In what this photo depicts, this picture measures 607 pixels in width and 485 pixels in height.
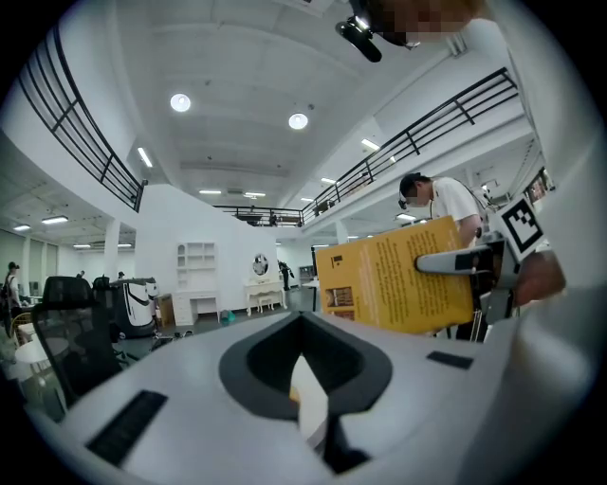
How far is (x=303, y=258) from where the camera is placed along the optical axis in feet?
23.779

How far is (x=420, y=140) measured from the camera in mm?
2083

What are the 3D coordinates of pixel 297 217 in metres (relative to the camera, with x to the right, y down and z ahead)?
(-0.214, -1.098, 6.389)

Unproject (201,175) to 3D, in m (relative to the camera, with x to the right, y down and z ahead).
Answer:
(-4.739, -3.120, 5.583)

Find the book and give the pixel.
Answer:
(394,285)

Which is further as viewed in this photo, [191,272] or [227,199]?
[227,199]

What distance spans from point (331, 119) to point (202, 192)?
6850 millimetres

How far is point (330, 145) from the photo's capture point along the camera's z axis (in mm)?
4214

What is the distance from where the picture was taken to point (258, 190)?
7834 millimetres

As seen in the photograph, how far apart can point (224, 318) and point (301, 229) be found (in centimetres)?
443.2

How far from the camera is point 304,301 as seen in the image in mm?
4031

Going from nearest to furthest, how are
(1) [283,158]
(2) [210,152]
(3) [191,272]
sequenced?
(3) [191,272], (2) [210,152], (1) [283,158]

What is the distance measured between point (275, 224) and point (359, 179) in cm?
376.5

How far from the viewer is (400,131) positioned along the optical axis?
99.20 inches

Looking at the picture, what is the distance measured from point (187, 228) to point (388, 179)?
467.7 centimetres

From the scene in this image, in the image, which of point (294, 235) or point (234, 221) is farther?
point (294, 235)

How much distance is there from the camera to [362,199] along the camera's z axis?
10.849 ft

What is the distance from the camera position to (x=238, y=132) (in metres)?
3.990
